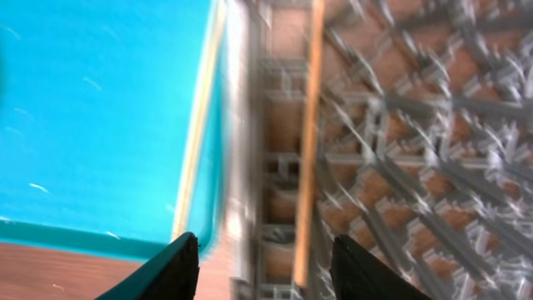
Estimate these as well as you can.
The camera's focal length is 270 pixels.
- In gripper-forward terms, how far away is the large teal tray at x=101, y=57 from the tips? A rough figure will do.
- About 0.17 m
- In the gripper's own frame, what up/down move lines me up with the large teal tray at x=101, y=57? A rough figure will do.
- 0.05 m up
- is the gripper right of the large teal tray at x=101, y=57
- Yes
